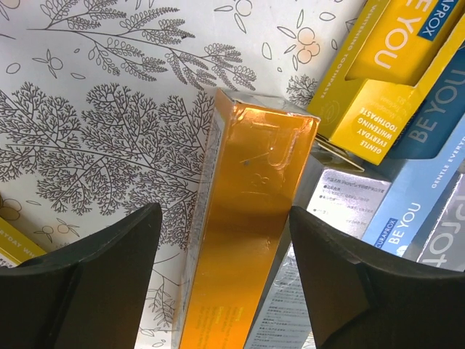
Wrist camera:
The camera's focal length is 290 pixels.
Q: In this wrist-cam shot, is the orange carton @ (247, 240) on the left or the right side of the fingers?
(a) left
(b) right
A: (b) right
